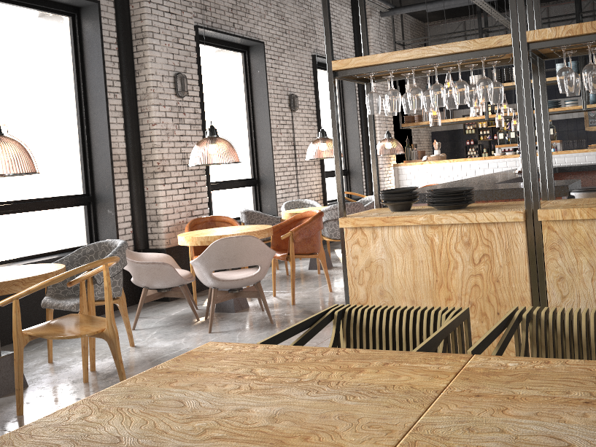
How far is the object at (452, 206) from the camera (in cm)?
408.6
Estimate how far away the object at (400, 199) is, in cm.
424.6
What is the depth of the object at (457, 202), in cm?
408.5
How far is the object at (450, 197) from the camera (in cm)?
408.5
